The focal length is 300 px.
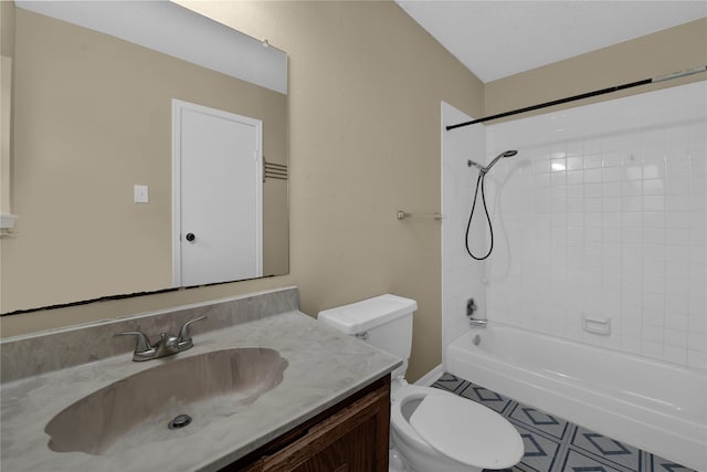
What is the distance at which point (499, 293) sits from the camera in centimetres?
272

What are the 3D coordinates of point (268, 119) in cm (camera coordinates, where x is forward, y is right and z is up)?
(120, -34, 46)

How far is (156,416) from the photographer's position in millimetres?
771

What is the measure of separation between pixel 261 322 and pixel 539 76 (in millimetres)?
2846

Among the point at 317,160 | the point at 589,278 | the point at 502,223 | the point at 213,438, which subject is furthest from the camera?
the point at 502,223

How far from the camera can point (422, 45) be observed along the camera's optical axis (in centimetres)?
201

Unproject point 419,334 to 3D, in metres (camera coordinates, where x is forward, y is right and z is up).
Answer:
(2.01, 0.44, -0.66)

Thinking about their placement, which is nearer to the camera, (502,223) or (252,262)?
(252,262)

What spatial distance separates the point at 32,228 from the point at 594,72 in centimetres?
325

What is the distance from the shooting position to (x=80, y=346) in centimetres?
81

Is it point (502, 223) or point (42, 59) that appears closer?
point (42, 59)

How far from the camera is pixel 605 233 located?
222 cm

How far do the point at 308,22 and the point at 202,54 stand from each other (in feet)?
1.81

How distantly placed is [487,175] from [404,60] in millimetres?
1380

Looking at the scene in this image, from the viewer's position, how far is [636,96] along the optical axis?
2.10m

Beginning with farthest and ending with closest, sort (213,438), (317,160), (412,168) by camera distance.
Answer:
(412,168) → (317,160) → (213,438)

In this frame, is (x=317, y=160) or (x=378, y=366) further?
(x=317, y=160)

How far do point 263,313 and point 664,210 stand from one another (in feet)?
8.61

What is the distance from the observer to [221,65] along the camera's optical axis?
108 cm

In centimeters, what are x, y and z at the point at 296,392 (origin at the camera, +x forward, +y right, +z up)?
(68, -13, -36)

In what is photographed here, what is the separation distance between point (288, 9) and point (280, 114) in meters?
0.46

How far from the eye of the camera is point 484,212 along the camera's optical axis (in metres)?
2.73

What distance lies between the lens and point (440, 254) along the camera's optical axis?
2.19m
